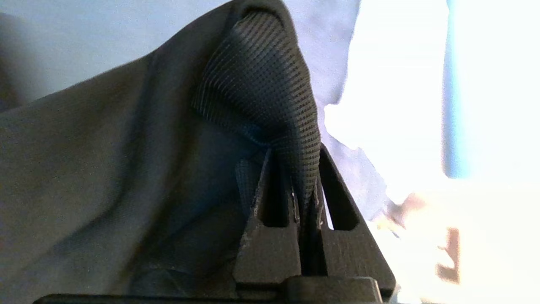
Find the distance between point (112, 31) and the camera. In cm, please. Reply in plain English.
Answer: The estimated depth of point (112, 31) from the camera is 23 cm.
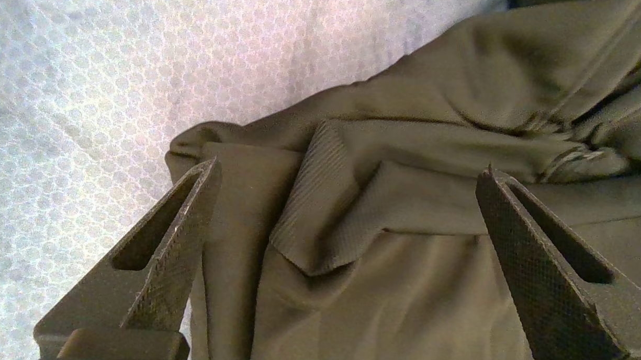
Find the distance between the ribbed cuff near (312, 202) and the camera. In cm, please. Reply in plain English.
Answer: The estimated depth of the ribbed cuff near (312, 202) from the camera is 18 cm.
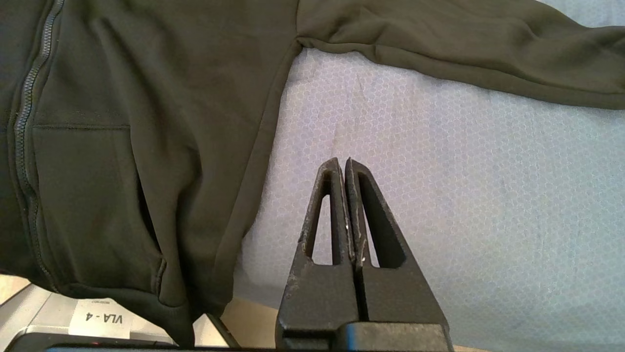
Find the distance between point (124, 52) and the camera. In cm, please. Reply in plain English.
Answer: The estimated depth of point (124, 52) from the camera is 30 cm.
